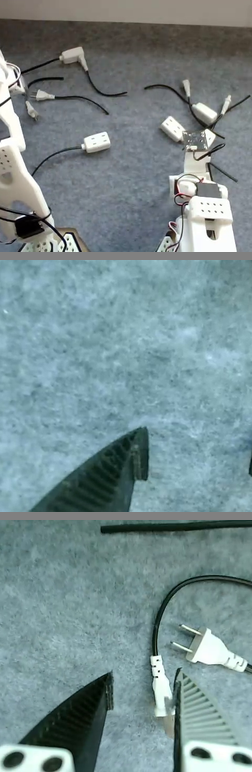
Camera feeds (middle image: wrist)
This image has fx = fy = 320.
Prompt: Distance from camera to point (103, 272): does it exceed 10 inches?
A) No
B) Yes
Response: A

Prompt: Need depth of point (249, 363) from the camera.
A) 5.5 inches
B) 8.4 inches
C) 2.4 inches
D) 3.6 inches
Response: A

Prompt: What's nearer the camera in this picture, point (228, 271) or point (5, 484)?
A) point (5, 484)
B) point (228, 271)
Response: B

Prompt: the depth at point (107, 362)?
A) 5.8 inches
B) 30.0 inches
C) 17.3 inches
D) 10.0 inches
Response: A

Prompt: distance from point (103, 272) to point (94, 414)?
A) 4.1 inches
B) 2.5 inches
Response: B

